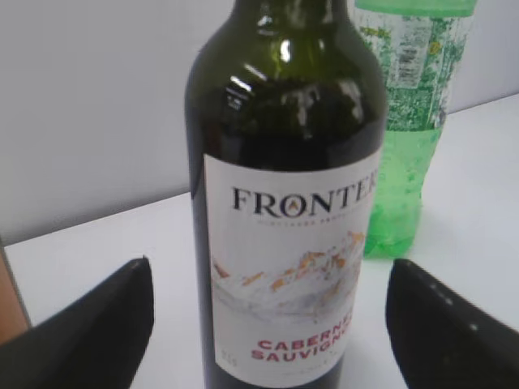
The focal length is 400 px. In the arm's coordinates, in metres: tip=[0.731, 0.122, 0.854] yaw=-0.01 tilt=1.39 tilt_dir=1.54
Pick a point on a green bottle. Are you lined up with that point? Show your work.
Green bottle: at (405, 138)
Going straight down, the gripper lands at: (269, 290)
Error right in the picture ≈ 0.075 m
Error up in the picture ≈ 0.113 m
Picture right, in the arm's axes = (cos(yaw), sin(yaw)) = (cos(-0.01), sin(-0.01)) = (1.000, -0.010)
Picture up, in the arm's axes = (-sin(yaw), cos(yaw)) = (0.010, 1.000)
Move = error right · picture right + error up · picture up = 0.075 · (1.000, -0.010) + 0.113 · (0.010, 1.000) = (0.076, 0.112) m
Target = tip + move = (0.731, 0.122) + (0.076, 0.112) = (0.807, 0.234) m
Length of the move = √(0.076² + 0.112²) = 0.135 m
Lined up (within 0.02 m)? 0.135 ≥ 0.02, so no
